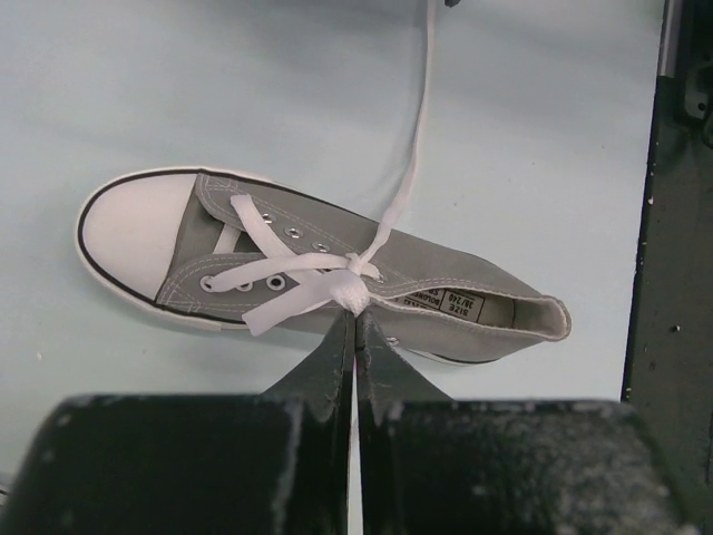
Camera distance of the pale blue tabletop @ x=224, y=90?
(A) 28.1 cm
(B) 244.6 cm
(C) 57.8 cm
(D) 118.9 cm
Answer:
(A)
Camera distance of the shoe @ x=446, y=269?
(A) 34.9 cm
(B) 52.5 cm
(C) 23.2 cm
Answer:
(C)
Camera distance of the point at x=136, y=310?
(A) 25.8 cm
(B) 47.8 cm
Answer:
(A)
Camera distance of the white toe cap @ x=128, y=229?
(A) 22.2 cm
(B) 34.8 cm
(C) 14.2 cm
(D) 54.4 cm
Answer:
(A)
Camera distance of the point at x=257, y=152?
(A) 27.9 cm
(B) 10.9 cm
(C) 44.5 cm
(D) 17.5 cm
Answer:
(A)
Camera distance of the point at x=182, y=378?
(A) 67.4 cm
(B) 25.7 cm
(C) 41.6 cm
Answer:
(B)
